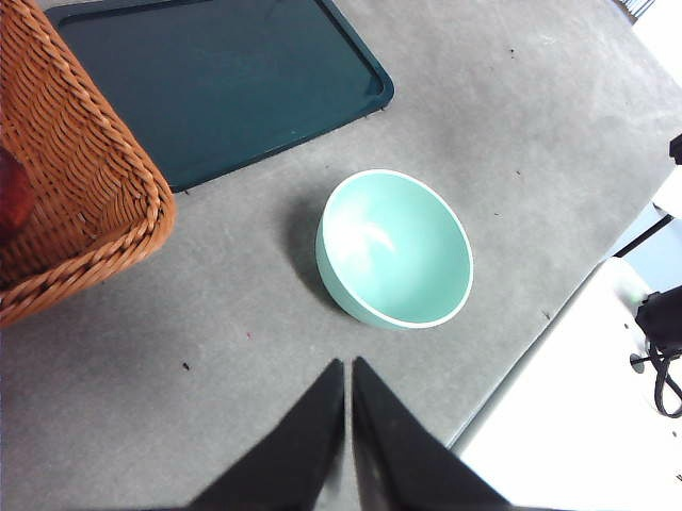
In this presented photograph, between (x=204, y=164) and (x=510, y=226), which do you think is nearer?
(x=204, y=164)

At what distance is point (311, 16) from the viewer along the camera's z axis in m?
0.472

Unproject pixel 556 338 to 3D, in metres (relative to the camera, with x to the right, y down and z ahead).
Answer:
(0.189, 0.075, 0.442)

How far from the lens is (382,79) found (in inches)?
18.65

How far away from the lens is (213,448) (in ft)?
0.932

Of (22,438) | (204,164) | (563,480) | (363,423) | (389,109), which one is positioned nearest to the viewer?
(363,423)

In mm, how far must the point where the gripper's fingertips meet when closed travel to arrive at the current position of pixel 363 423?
28

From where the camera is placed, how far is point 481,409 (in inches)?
15.05

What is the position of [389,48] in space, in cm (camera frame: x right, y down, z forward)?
(4.2, -21.8, 50.9)

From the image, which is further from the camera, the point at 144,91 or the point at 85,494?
the point at 144,91

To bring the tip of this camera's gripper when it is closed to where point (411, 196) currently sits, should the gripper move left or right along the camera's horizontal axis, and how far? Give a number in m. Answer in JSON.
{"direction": "right", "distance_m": 0.048}

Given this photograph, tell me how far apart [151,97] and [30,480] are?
0.844ft

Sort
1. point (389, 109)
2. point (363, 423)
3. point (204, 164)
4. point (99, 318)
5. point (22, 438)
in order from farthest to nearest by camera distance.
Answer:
point (389, 109) → point (204, 164) → point (99, 318) → point (22, 438) → point (363, 423)

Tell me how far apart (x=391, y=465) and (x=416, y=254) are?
0.325 metres

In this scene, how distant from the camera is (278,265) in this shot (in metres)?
0.351

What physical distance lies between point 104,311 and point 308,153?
7.87 inches

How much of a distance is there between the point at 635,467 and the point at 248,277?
0.370 m

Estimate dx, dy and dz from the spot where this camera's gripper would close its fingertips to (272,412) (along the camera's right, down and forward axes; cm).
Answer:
(-5.0, 6.9, 18.4)

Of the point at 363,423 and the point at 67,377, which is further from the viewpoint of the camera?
the point at 67,377

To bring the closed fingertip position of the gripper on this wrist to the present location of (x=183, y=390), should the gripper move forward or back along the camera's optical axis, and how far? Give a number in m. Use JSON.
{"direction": "forward", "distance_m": 0.167}

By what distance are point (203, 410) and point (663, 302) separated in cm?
44.2

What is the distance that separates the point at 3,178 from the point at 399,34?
420mm

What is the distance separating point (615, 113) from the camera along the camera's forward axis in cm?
66.7

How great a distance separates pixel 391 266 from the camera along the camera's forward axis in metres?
0.394

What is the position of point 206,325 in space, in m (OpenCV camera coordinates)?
(-0.092, 0.044, 0.311)

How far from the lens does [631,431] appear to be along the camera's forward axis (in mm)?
434

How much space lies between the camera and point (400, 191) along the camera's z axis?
37.6 centimetres
